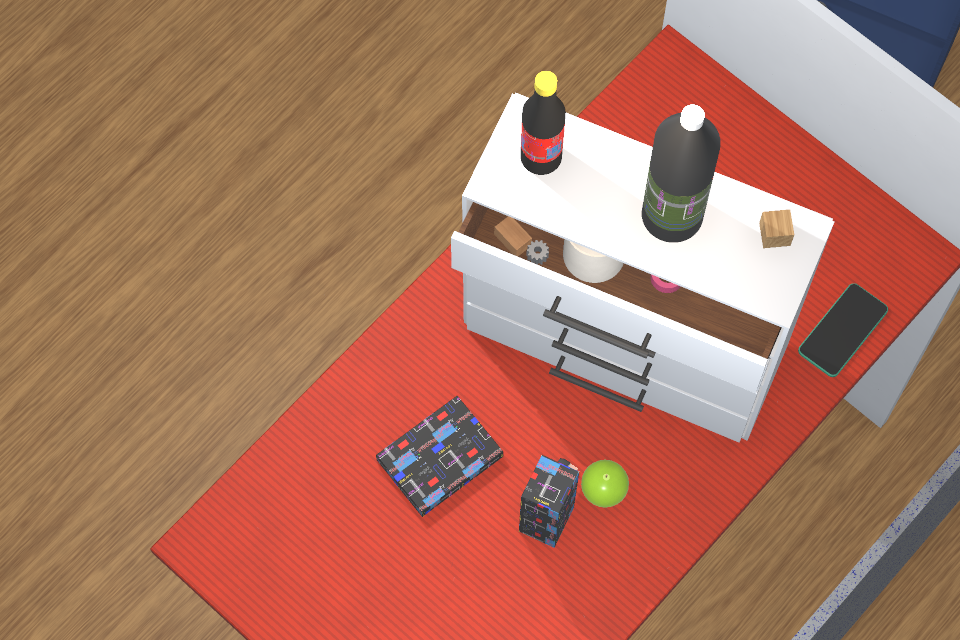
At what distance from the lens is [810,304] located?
355.7 centimetres

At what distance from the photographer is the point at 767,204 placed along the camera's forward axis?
3077mm

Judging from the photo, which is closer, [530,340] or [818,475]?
[530,340]

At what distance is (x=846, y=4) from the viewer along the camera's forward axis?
14.812 ft

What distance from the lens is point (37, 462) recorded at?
437.4 cm

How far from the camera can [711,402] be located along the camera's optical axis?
335.4 cm

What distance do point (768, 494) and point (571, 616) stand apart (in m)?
1.086

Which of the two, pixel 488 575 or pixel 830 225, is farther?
pixel 488 575

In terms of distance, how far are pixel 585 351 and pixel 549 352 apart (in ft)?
0.280

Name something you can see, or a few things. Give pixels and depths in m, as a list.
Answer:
- phone [843,330]: 3.532 m

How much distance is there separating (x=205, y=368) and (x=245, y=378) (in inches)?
3.39

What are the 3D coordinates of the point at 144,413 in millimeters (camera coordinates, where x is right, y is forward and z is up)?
(-685, 4413, -191)

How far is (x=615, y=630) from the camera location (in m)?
3.357

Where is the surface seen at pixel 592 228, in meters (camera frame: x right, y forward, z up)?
(0.159, 3.063, 0.130)

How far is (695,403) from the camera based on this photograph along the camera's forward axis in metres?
3.388

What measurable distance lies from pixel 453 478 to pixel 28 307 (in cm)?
143.1

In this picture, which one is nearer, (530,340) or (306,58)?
(530,340)

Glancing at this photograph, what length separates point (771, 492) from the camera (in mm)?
4354
